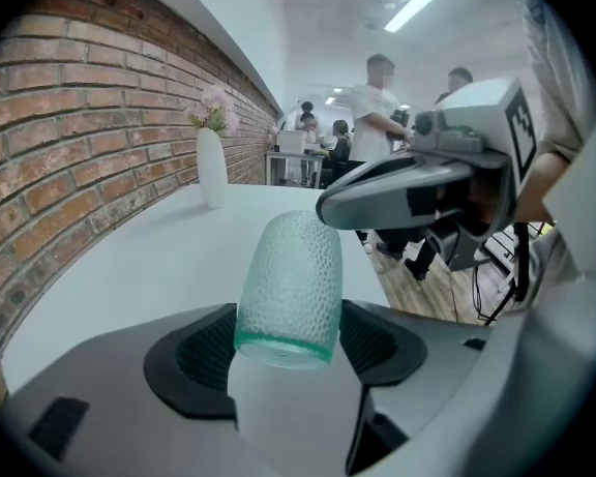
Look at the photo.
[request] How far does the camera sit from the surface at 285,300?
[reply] 0.076 meters
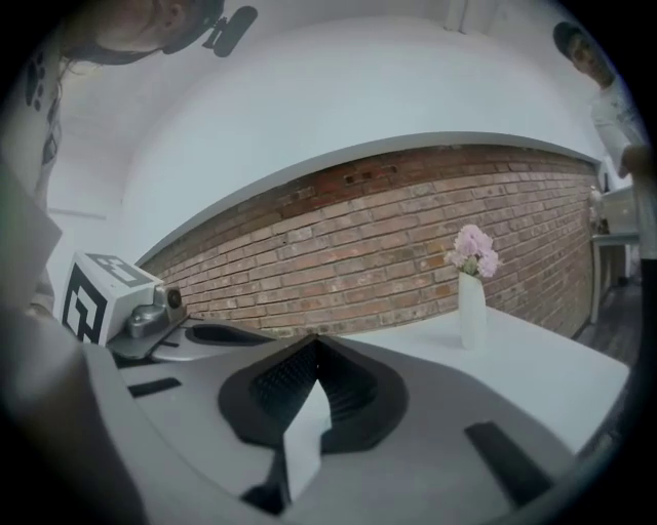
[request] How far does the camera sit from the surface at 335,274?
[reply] 0.607 meters
